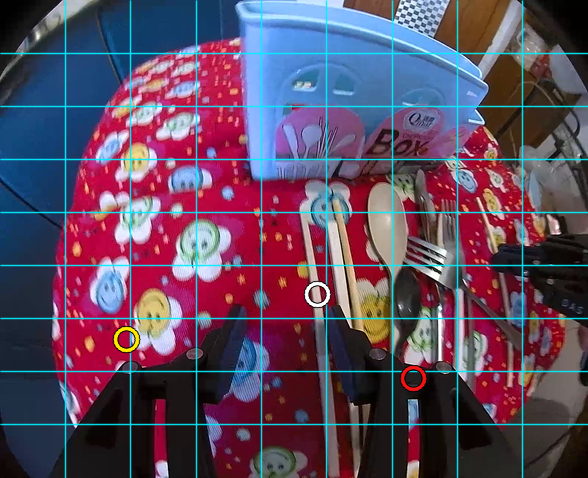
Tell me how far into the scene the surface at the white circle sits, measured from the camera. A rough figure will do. About 0.12 m
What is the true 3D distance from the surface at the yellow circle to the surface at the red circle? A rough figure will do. About 0.15 m
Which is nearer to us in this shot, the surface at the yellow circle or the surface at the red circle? The surface at the red circle
